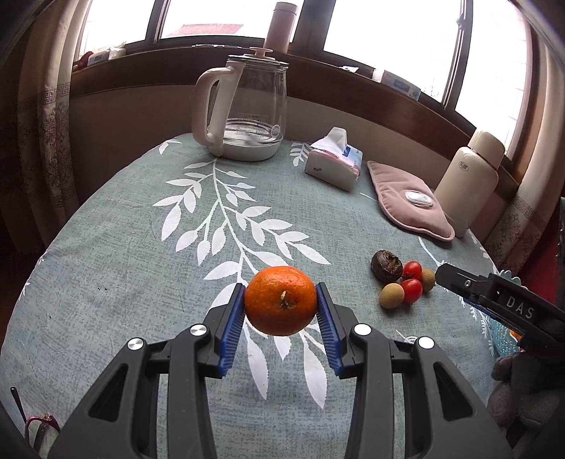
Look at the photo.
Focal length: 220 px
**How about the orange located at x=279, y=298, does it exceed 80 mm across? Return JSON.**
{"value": false}

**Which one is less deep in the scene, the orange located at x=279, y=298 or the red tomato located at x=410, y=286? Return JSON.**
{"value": "orange"}

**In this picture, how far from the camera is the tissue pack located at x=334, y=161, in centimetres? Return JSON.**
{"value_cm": 35.1}

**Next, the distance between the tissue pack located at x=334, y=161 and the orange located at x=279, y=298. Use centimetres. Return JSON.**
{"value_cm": 30.8}

